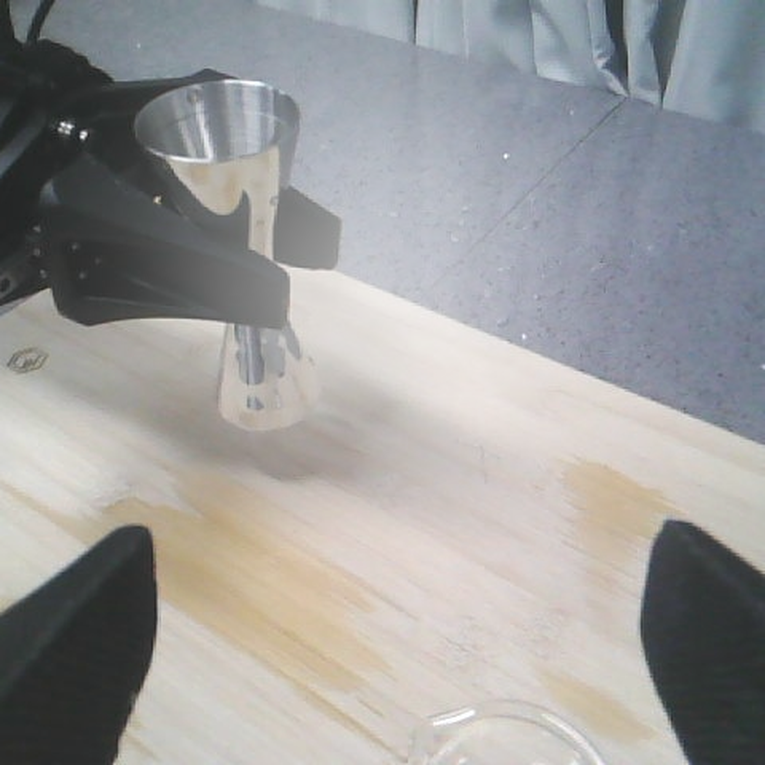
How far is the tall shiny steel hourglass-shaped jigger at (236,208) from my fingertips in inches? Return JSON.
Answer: {"estimate_in": 5.4}
